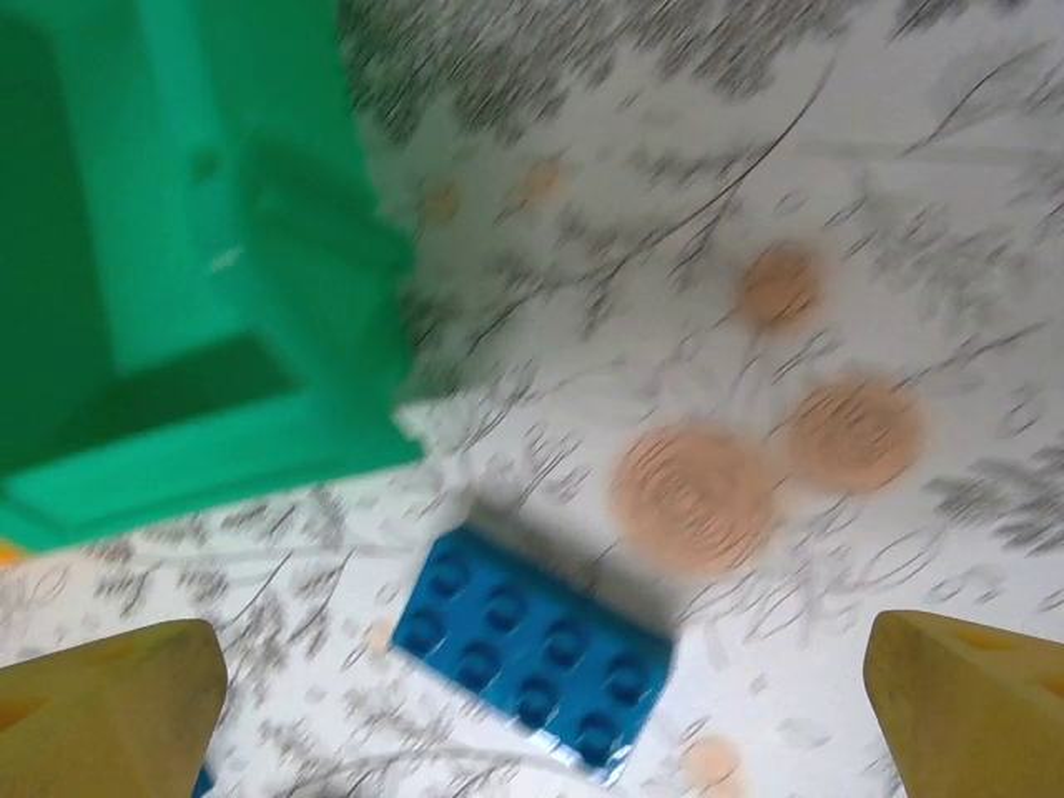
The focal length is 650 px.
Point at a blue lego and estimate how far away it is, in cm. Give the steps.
Location: (534, 669)
Endpoints: (415, 585), (649, 718)
Span in the image = √((649 − 415)² + (718 − 585)²) = 269 px
True span ≈ 6.4 cm
Distance = focal length × true span ÷ span in the image = 650 × 6.4 ÷ 269 = 15.5 cm
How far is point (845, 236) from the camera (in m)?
0.15
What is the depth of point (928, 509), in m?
0.15
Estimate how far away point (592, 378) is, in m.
0.17
